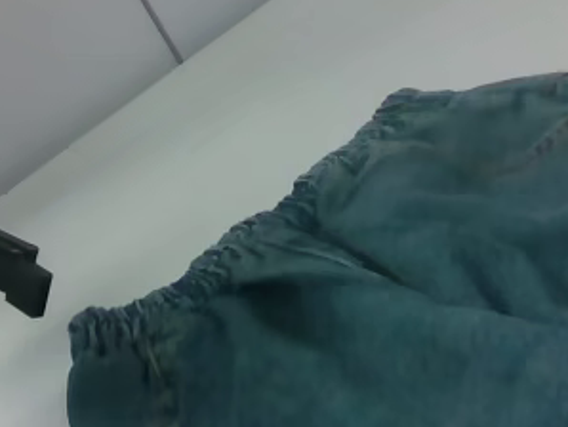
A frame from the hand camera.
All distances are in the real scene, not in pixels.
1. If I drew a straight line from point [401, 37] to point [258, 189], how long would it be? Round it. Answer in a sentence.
The distance separating point [401, 37] and point [258, 189] is roughly 6 inches.
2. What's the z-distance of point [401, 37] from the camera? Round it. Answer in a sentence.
The photo places point [401, 37] at a depth of 30 inches.
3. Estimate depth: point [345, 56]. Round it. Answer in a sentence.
Point [345, 56] has a depth from the camera of 30 inches.
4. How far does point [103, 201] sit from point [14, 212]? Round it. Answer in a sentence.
The segment joining point [14, 212] and point [103, 201] has a length of 4 inches.
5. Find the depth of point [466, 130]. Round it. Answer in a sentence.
Relative to the camera, point [466, 130] sits at a depth of 23 inches.
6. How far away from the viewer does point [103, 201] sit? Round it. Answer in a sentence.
Seen from the camera, point [103, 201] lies at a depth of 31 inches.
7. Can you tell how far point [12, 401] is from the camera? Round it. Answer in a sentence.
The distance between the lens and point [12, 401] is 24 inches.
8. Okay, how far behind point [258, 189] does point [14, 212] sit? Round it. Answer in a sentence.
The depth of point [14, 212] exceeds that of point [258, 189] by 7 inches.
